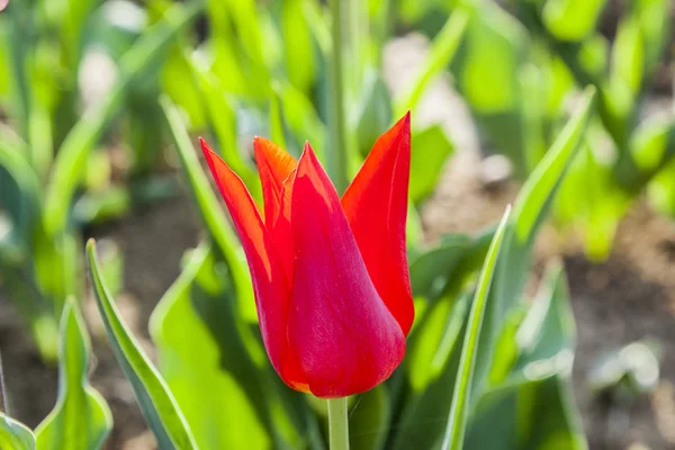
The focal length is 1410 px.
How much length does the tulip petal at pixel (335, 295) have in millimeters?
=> Roughly 57mm.
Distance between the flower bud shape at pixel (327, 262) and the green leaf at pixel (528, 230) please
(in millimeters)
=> Best guess: 126mm.
